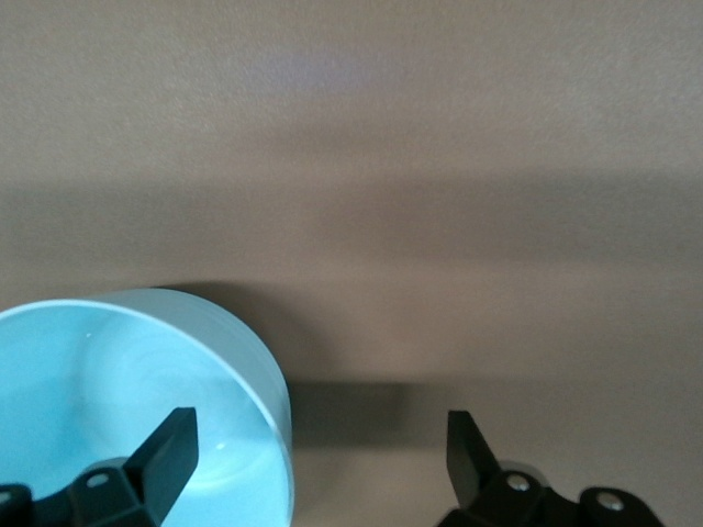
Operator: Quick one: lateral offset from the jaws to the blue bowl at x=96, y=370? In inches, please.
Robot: Just about 4 in to the left.
